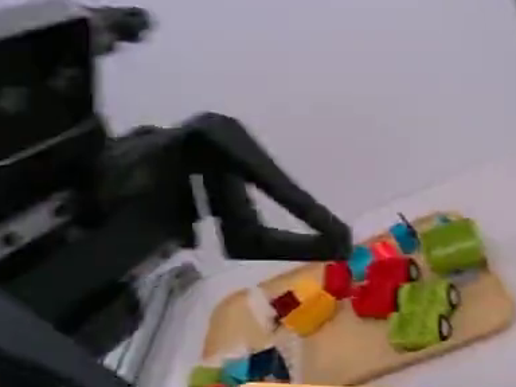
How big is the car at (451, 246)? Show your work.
True size ≈ 6.6 cm
Endpoints: (423, 253), (481, 239)
Size in the image = sqrt((481 - 423)^2 + (253 - 239)^2) = 60 px
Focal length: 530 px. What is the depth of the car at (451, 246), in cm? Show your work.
Depth = focal length * true size / size in the image = 530 * 6.6 / 60 = 58.3 cm
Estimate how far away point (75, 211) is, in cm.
19.7
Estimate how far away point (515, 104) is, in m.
0.811
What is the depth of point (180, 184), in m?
0.225
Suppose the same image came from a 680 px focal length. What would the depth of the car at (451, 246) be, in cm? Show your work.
Depth = focal length * true size / size in the image = 680 * 6.6 / 60 = 74.8 cm
